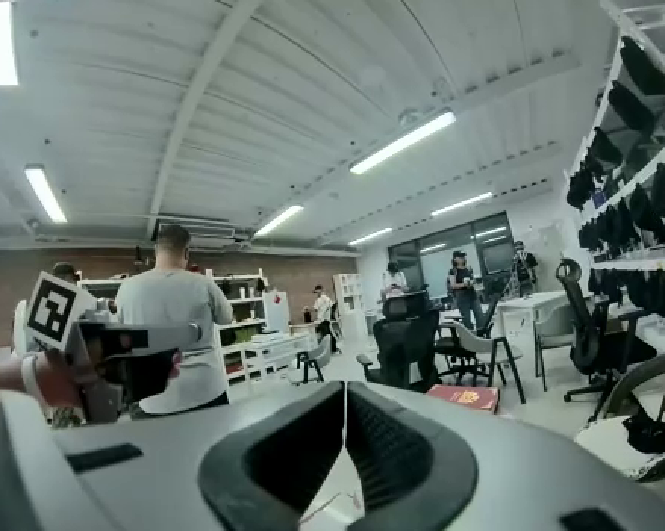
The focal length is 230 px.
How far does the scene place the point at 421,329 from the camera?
147.4 cm

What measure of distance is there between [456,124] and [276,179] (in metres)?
2.292

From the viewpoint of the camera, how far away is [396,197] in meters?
3.941

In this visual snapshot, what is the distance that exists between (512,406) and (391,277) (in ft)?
8.060

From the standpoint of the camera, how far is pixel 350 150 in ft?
8.185

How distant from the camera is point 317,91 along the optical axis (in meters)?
1.644

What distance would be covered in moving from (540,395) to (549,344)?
0.446 metres

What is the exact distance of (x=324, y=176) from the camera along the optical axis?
2.955m

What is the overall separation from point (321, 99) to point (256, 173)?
50.85 inches

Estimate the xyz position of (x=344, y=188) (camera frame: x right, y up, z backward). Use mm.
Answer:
(177, 1183, -3384)

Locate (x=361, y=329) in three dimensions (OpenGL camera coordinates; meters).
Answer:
(0.639, -1.434, -4.970)

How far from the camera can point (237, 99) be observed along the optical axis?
1585 mm

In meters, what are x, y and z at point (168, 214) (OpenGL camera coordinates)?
(-2.569, 0.813, -3.158)

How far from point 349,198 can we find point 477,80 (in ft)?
8.350

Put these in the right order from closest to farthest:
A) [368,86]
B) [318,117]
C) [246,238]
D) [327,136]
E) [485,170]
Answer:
[368,86], [318,117], [327,136], [485,170], [246,238]

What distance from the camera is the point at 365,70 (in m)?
1.405

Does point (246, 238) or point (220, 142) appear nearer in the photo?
point (220, 142)

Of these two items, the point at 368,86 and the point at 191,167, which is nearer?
the point at 368,86

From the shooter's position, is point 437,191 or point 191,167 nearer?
point 191,167

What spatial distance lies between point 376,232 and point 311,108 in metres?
3.329

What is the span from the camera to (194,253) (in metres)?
3.917

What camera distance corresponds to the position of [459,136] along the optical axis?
2.330 meters

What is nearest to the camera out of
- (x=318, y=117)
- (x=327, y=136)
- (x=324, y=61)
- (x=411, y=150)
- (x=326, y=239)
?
(x=324, y=61)
